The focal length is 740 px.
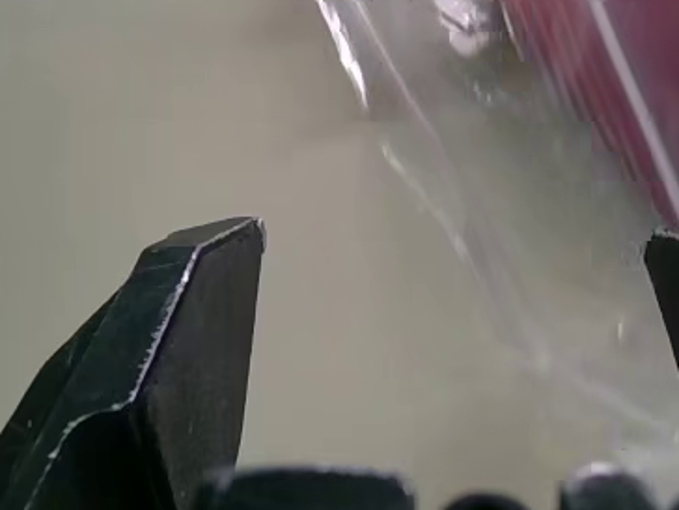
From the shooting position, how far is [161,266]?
7.8 cm

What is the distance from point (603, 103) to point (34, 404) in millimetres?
181

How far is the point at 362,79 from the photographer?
0.228 meters

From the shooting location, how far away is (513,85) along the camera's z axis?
0.223 metres

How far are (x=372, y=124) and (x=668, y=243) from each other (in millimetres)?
136

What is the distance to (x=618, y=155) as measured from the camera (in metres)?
0.205

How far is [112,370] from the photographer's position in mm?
65

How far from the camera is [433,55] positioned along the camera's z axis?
230 millimetres

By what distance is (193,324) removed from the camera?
75mm

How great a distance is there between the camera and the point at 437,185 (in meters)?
0.207

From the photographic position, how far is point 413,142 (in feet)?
0.707

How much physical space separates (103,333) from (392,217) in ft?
0.453

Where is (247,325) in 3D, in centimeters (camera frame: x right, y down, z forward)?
(-1.2, 0.9, 9.7)

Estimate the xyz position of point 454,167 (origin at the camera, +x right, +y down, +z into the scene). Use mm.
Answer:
(33, -25, 210)

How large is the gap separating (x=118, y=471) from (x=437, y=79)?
0.184 metres

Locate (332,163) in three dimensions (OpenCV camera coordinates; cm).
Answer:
(-0.2, -2.7, 21.3)

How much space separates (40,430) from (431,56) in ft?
0.632
